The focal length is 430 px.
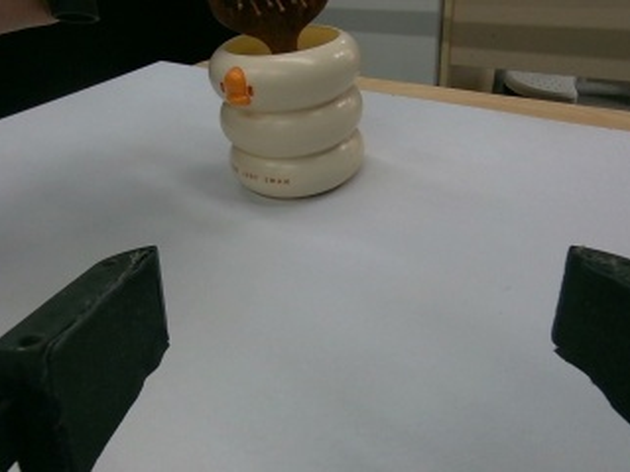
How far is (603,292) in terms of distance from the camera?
3.06 inches

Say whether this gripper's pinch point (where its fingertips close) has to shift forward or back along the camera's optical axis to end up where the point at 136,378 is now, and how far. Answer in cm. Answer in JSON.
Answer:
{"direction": "back", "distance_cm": 3.6}

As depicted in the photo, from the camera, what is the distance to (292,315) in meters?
0.221

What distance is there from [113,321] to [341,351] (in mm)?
143

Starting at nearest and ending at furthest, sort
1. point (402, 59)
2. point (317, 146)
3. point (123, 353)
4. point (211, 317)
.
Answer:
point (123, 353) → point (211, 317) → point (317, 146) → point (402, 59)

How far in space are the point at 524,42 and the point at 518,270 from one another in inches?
51.99

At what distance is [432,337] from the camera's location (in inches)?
7.89

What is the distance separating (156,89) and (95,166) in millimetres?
211

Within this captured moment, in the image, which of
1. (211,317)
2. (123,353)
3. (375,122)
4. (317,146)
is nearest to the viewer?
(123,353)

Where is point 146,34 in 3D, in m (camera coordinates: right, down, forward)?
(-0.430, -0.517, 1.093)

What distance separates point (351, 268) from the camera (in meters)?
0.245

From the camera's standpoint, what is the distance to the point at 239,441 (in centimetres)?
17.0

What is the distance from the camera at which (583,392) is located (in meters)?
0.171

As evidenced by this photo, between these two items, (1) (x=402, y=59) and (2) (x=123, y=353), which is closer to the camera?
(2) (x=123, y=353)

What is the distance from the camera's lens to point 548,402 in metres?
0.169

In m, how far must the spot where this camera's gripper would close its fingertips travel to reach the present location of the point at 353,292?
0.120

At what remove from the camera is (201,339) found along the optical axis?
0.703 feet

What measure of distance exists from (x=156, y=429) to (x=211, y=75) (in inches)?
8.21

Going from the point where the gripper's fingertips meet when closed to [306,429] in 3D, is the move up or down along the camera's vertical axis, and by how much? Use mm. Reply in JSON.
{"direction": "down", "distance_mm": 71}

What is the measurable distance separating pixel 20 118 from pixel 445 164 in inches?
19.62

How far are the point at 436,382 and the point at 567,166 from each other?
21.4 cm

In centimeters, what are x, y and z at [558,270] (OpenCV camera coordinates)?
(13.0, 1.8, 22.6)

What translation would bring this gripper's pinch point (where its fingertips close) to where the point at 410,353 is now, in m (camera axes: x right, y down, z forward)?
(0.034, 0.047, 0.083)

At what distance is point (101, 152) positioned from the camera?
41.0cm

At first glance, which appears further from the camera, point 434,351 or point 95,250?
point 95,250

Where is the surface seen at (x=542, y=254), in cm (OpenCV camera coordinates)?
(12.7, 1.0, 23.7)

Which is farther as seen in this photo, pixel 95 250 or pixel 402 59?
pixel 402 59
